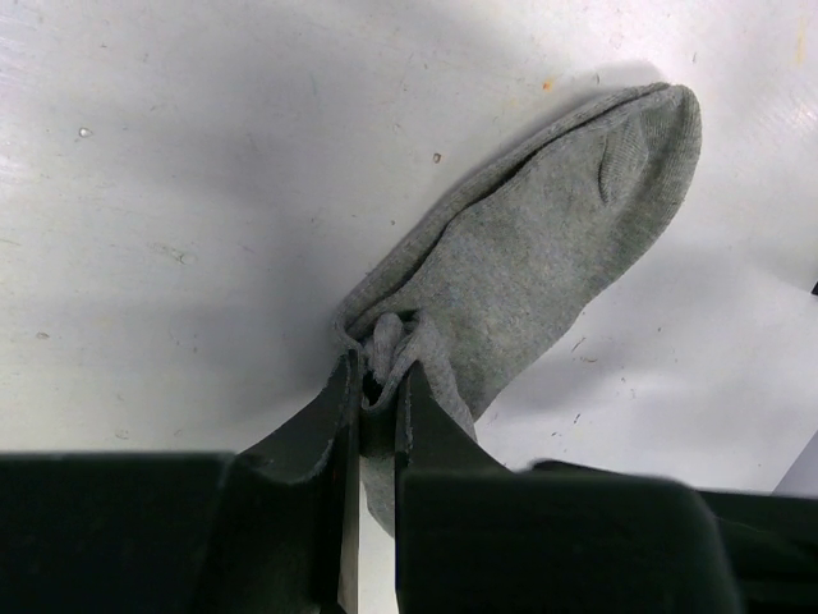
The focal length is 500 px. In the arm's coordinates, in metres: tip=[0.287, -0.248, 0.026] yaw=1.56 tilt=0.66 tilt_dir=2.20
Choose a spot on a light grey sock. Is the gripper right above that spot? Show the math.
Light grey sock: pixel (501, 267)
Going straight down, the gripper lands at: (381, 364)
Error right in the image ~ 0.053 m
Error up in the image ~ 0.017 m
Image right, in the arm's axes = (cos(yaw), sin(yaw)) = (cos(1.56), sin(1.56)) = (0.011, 1.000)
Image up, in the arm's axes = (-sin(yaw), cos(yaw)) = (-1.000, 0.011)
Move = error right * image right + error up * image up = 0.053 * (0.011, 1.000) + 0.017 * (-1.000, 0.011) = (-0.016, 0.053) m
New position = tip + move = (0.287, -0.248) + (-0.016, 0.053) = (0.271, -0.195) m
Distance to move = sqrt((-0.016)**2 + 0.053**2) = 0.055 m
Lined up (within 0.02 m)? 0.055 >= 0.02, so no
